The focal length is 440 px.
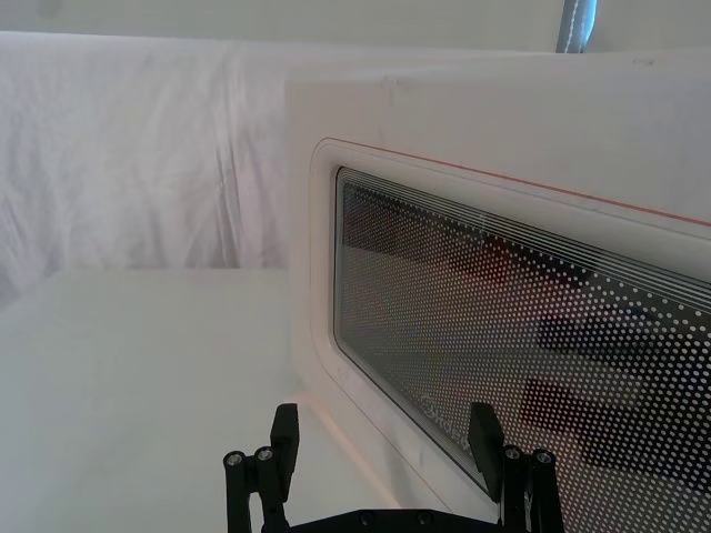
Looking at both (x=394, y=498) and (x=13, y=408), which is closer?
(x=394, y=498)

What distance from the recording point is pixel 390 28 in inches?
32.70

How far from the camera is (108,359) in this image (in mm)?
426

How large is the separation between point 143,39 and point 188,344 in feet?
1.403

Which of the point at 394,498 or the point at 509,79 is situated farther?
the point at 394,498

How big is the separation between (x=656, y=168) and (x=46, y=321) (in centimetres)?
57.0

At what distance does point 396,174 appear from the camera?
22.0 centimetres

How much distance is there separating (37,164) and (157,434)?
0.488 meters

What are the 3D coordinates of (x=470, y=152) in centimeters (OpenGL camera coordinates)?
(4.5, 4.6, -17.8)

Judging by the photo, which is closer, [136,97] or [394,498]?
[394,498]

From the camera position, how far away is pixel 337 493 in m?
0.294

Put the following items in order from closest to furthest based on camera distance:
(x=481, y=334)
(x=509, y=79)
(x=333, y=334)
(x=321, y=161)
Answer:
1. (x=509, y=79)
2. (x=481, y=334)
3. (x=321, y=161)
4. (x=333, y=334)

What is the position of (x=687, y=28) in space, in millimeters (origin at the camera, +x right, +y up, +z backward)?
(644, 469, -858)

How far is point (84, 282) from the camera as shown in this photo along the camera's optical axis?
1.886 ft

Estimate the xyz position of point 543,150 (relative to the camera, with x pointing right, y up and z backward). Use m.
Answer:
(0.064, 0.040, -0.151)

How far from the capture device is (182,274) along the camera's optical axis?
1.998ft

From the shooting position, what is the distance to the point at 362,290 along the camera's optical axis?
0.274 metres

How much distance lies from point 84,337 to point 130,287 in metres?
0.119

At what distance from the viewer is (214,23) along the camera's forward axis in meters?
0.797

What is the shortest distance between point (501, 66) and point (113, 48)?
60.8cm

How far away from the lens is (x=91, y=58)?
582mm

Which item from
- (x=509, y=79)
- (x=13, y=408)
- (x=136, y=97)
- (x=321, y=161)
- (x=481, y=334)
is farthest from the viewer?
(x=136, y=97)

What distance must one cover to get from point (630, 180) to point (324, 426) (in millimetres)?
287
